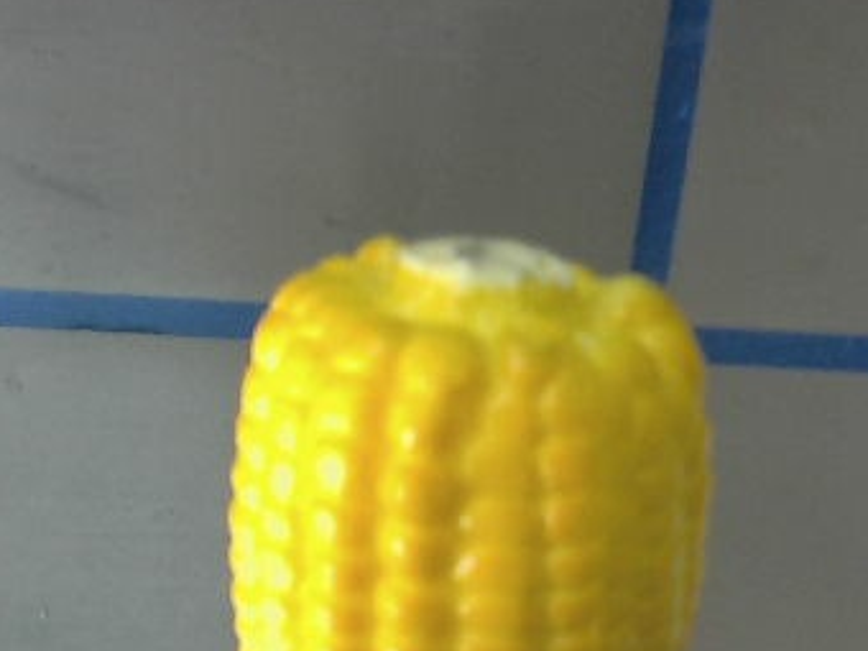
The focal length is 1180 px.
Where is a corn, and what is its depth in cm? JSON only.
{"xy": [476, 440], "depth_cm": 10.7}
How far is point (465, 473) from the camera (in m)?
0.107
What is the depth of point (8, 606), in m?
0.318
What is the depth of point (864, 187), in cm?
28.6
